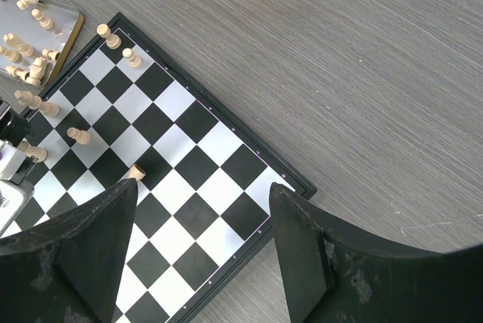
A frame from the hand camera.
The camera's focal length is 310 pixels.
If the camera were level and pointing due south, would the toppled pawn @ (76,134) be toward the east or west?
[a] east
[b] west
[a] east
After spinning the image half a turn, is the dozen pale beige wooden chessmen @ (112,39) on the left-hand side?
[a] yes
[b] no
[b] no
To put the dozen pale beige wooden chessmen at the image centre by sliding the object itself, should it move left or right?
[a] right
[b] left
[a] right
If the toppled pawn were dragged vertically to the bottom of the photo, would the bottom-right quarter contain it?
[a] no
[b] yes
[a] no
